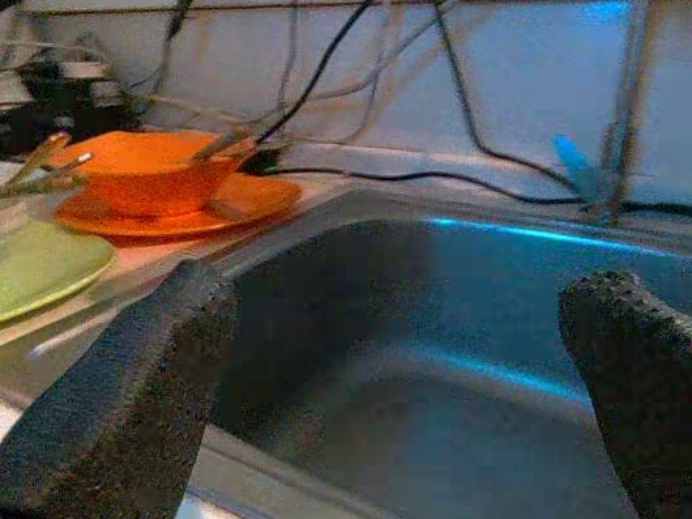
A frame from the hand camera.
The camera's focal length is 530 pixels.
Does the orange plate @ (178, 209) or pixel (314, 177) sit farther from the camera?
pixel (314, 177)
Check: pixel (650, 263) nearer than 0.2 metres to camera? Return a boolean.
False
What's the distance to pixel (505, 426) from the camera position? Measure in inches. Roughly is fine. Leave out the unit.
18
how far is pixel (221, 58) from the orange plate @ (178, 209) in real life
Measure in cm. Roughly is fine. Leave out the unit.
29
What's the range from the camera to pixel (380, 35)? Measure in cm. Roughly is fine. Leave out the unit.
55
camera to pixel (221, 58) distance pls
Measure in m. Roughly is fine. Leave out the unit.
0.68
